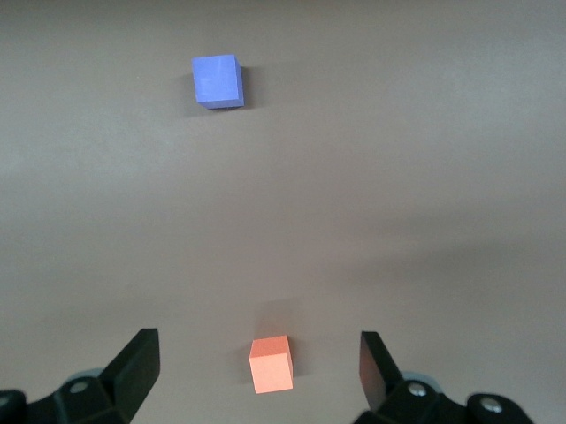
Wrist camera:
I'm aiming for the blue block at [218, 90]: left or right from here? left
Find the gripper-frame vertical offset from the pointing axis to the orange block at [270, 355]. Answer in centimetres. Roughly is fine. down 21
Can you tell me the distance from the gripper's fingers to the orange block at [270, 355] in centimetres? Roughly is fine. 41
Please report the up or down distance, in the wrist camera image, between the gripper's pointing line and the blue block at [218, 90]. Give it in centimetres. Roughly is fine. up 19
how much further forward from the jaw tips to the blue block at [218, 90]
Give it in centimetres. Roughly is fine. 34
